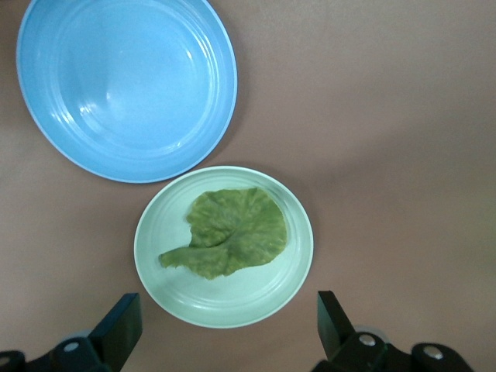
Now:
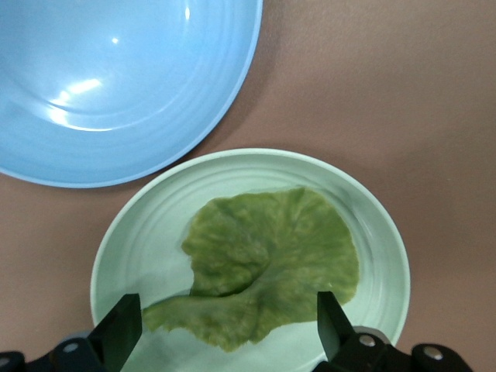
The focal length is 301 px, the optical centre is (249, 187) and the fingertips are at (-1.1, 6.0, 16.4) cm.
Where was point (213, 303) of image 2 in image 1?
[202, 251]
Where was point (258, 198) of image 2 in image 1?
[231, 192]
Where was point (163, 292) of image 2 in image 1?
[173, 245]
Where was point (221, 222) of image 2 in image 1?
[209, 205]
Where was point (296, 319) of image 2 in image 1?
[251, 264]
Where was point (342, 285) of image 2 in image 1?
[277, 244]
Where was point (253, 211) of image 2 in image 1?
[227, 199]
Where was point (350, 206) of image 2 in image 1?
[283, 199]
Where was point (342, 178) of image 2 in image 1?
[278, 185]
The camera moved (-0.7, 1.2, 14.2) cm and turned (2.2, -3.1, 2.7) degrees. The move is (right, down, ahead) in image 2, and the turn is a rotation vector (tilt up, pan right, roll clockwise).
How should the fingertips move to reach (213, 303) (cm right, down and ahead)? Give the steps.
In image 1: (202, 251)
Lens distortion: small
With the camera's turn undone = (202, 251) rotated by (-2.2, 3.1, -2.7) degrees = (222, 264)
Shift in y = 264 - 303 = -39 px
Pixels from centre = 264 - 187 = 77 px
Depth = (focal length * move down - pixels from centre * move ahead) / shift = (301 * 1.2 - 77 * 14.2) / (-39) = (361.2 - 1093.4) / (-39) = -732.2 / (-39) = 18.8 cm
Right of the camera = (x - centre x) * depth / focal length = (213 - 249) * 18.8 / 301 = -2.2 cm
Down from the camera = (y - centre y) * depth / focal length = (303 - 187) * 18.8 / 301 = 7.2 cm
Offset = (right, down, depth) - fingertips = (-2.2, 7.2, 18.8) - (-1.1, 6.0, 16.4) = (-1.1, 1.2, 2.4) cm
Would the fingertips close on that exact spot? no
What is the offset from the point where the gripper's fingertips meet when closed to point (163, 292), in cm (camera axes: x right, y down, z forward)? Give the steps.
In image 1: (173, 245)
Lens distortion: small
With the camera's turn undone = (173, 245) rotated by (-2.2, 3.1, -2.7) degrees = (193, 259)
Shift in y = 259 - 292 = -33 px
Pixels from centre = 259 - 187 = 72 px
Depth = (focal length * move down - pixels from centre * move ahead) / shift = (301 * 1.2 - 72 * 14.2) / (-33) = (361.2 - 1022.4) / (-33) = -661.2 / (-33) = 20.0 cm
Right of the camera ≈ -5.8 cm
Down from the camera ≈ 7.1 cm
Offset = (right, down, depth) - fingertips = (-5.8, 7.1, 20.0) - (-1.1, 6.0, 16.4) = (-4.7, 1.1, 3.6) cm
Would the fingertips close on that exact spot? no
